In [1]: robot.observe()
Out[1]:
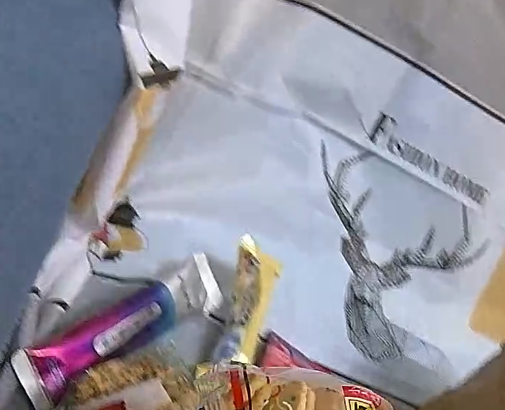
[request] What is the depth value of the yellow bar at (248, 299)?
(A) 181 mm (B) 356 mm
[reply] B
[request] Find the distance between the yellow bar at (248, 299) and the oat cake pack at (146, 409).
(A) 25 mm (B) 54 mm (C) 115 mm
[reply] C
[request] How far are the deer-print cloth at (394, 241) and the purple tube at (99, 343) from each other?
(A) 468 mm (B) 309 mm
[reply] B
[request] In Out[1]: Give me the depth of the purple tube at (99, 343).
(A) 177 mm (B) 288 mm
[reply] B
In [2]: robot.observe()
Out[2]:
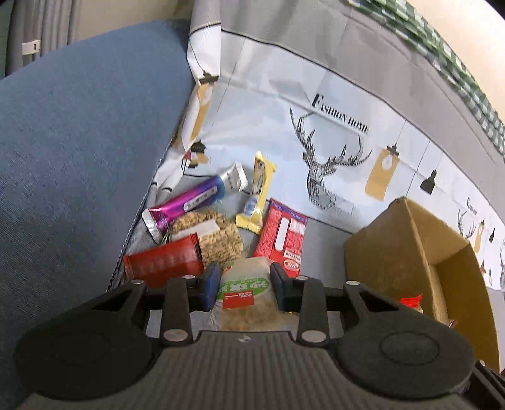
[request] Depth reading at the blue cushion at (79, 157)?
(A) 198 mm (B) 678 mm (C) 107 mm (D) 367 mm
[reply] C
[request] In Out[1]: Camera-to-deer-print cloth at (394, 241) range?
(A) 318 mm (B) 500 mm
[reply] B
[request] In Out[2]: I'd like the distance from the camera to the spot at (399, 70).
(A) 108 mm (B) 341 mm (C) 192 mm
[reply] B
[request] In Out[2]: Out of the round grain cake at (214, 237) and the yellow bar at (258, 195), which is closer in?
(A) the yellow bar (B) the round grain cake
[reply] B
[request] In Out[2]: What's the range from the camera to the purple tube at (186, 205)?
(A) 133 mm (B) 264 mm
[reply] B
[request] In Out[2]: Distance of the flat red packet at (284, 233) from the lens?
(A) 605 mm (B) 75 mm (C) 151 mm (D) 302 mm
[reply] D
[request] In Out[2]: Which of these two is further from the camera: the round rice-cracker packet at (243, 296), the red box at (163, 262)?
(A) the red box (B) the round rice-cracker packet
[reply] A
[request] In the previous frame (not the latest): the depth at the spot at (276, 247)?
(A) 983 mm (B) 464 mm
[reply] B
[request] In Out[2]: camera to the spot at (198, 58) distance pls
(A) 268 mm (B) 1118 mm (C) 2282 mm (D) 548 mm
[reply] A
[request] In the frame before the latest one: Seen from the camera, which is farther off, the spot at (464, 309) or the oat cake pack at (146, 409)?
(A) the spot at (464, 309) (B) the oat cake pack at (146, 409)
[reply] A
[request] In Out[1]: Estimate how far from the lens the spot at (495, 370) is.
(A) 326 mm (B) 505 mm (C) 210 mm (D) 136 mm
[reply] A
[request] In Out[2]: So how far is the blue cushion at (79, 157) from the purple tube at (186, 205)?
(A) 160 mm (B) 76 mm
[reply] A
